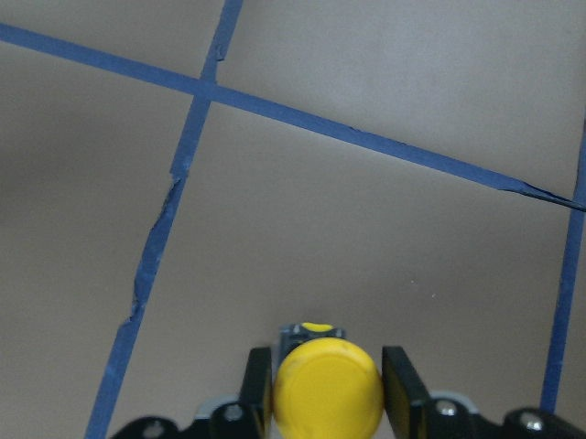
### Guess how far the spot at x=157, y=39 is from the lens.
9.3 in or so.

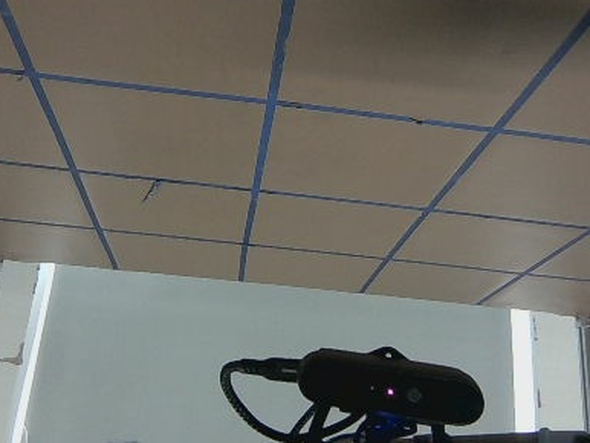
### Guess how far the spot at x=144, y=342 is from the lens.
94.3 in or so.

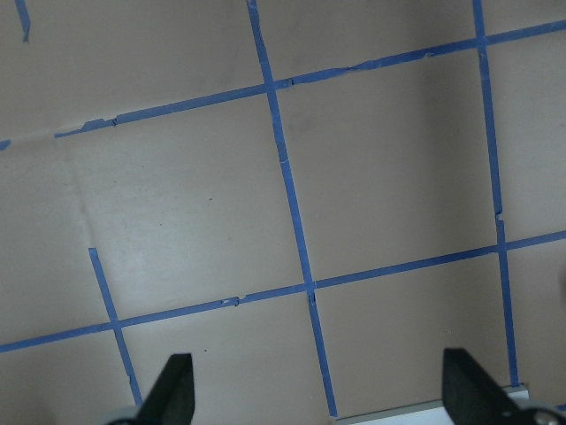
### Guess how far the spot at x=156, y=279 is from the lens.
19.5 in or so.

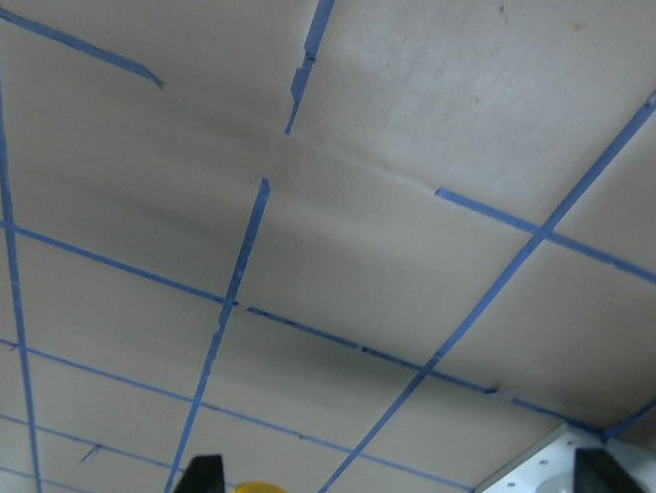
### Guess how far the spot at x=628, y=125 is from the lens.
16.2 in or so.

